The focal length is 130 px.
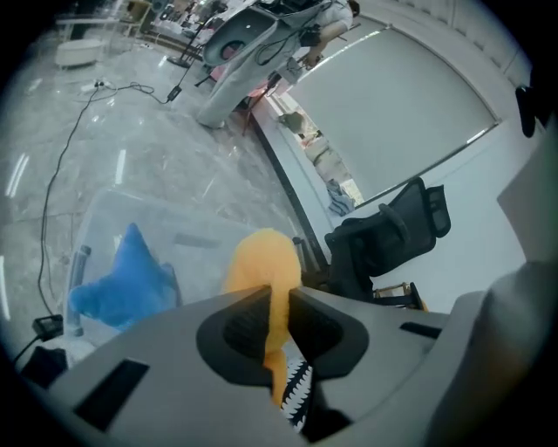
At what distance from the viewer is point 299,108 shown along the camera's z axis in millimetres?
1462

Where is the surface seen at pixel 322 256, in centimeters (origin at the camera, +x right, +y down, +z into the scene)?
(43.9, 35.2, 126.6)

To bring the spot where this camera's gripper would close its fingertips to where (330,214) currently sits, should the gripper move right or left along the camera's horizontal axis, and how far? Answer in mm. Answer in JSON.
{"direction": "right", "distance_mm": 473}

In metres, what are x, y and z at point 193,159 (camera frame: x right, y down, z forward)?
(-0.562, -0.413, 0.746)

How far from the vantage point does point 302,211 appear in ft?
4.483

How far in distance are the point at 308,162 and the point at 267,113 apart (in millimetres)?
981

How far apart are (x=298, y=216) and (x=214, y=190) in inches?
35.00

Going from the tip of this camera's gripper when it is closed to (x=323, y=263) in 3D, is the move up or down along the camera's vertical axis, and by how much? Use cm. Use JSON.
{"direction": "down", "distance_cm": 36.4}

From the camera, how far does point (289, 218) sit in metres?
1.273

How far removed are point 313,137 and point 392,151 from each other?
2.802 ft

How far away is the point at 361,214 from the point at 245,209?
3.207 feet

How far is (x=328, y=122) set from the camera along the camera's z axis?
1.266m

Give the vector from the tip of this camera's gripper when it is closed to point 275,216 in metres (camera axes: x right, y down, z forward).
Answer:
(-0.037, -0.090, 1.020)

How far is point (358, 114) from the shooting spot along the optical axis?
105.4 cm

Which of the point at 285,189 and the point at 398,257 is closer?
the point at 398,257

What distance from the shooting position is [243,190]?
0.985 m

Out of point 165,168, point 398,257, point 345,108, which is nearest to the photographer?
point 165,168

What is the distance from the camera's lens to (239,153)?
45.62 inches

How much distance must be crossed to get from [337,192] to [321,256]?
2.150ft

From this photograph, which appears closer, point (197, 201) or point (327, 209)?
point (197, 201)

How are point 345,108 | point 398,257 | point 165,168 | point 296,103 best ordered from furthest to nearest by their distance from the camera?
point 296,103 > point 345,108 > point 398,257 > point 165,168

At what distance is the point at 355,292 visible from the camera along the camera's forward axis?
19.67 inches

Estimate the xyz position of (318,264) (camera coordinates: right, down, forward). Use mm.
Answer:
(399, 434, 1244)

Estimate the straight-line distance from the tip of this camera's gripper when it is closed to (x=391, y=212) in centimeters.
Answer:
49.2

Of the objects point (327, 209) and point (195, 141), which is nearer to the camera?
point (195, 141)

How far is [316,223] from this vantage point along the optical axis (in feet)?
4.213

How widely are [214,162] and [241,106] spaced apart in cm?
139.5
